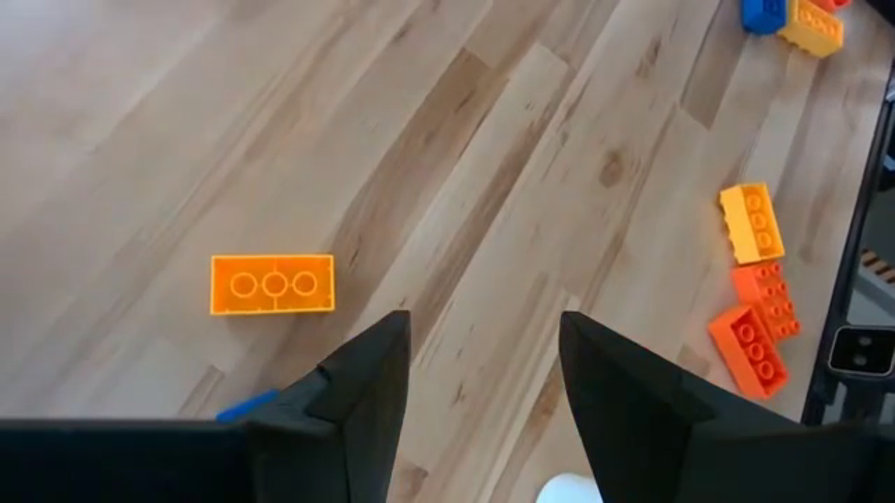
<question>how far left-right is the yellow-orange block at (262, 284) relative to the hand
Tell me briefly.</question>
<answer>Estimate: 11.3 centimeters to the left.</answer>
<question>how far left-right is the orange block at (744, 343) relative to the hand
Tell me briefly.</question>
<answer>Estimate: 21.8 centimeters to the right.</answer>
<question>In gripper-forward terms, how far away is the orange block at (744, 343) from the tips? Tell me briefly.</question>
<answer>Approx. 21.0 centimeters.</answer>
<question>The yellow-orange block at (262, 284): still ahead of the fingertips after they advance 8 centimeters in the direction they face? True or false?</question>
<answer>true</answer>
